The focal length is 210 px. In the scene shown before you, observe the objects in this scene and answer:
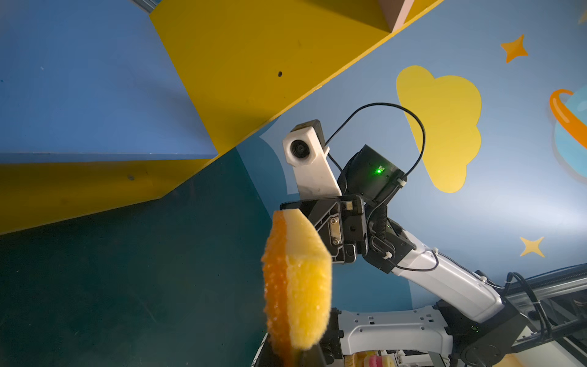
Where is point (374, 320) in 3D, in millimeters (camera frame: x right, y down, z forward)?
(175, 222, 419)

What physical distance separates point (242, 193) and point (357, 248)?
0.442 m

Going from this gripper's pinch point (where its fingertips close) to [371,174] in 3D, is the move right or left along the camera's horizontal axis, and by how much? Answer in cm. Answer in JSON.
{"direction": "right", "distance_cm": 10.8}

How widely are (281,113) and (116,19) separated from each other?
0.197 m

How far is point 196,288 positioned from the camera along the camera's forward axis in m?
0.345

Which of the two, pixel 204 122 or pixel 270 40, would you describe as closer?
pixel 270 40

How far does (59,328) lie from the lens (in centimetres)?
19.6

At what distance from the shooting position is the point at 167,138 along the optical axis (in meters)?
0.221

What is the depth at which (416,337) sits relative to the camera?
37.4 cm

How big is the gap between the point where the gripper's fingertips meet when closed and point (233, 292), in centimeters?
36.0

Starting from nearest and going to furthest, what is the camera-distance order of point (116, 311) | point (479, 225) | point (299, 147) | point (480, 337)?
point (299, 147), point (116, 311), point (480, 337), point (479, 225)

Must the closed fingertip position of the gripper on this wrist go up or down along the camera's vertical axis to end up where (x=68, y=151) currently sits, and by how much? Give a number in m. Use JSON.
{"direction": "up", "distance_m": 0.083}

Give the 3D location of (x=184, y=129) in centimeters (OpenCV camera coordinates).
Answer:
(-12.8, -8.4, 25.1)

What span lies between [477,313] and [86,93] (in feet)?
1.785

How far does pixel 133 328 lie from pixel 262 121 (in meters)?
0.287

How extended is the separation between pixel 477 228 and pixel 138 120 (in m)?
0.819

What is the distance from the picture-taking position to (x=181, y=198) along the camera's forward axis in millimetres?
390

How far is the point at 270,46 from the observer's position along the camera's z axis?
253 mm

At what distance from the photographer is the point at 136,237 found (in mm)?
291

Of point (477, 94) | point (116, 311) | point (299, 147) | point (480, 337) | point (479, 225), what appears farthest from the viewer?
point (479, 225)

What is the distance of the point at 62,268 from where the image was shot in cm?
21.4

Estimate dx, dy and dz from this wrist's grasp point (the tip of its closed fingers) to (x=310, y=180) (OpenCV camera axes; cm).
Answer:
(2.5, -7.3, 13.6)

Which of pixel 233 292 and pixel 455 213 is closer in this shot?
pixel 233 292

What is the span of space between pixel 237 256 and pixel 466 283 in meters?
0.419

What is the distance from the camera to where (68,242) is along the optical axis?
22.6 cm

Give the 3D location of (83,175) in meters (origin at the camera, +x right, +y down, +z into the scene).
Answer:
(-0.253, -0.032, 0.253)

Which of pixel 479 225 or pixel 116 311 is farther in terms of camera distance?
pixel 479 225
